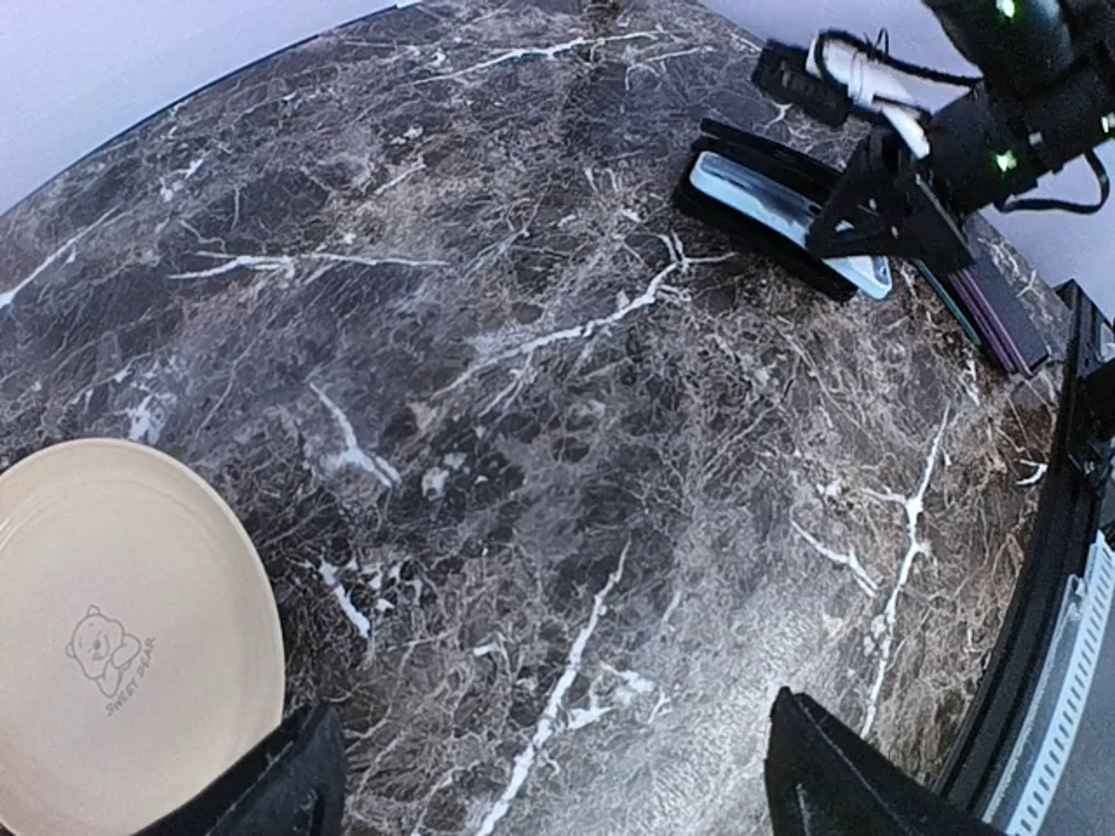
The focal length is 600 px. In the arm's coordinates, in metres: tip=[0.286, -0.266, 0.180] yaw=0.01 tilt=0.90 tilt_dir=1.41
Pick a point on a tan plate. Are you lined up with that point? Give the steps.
Tan plate: at (141, 640)
Spot straight below the gripper: (478, 713)
Error right in the picture ≈ -0.157 m
Error up in the picture ≈ 0.018 m
Picture right, in the arm's axes = (cos(yaw), sin(yaw)) = (cos(0.01), sin(0.01)) = (1.000, 0.010)
Picture up, in the arm's axes = (-sin(yaw), cos(yaw)) = (-0.010, 1.000)
Move = error right × picture right + error up × picture up = -0.157 × (1.000, 0.010) + 0.018 × (-0.010, 1.000) = (-0.157, 0.016) m
Goal = tip + move = (0.286, -0.266) + (-0.157, 0.016) = (0.129, -0.250) m
Length of the move = √((-0.157)² + 0.016²) = 0.158 m
Lined up (within 0.02 m)? 0.158 ≥ 0.02, so no
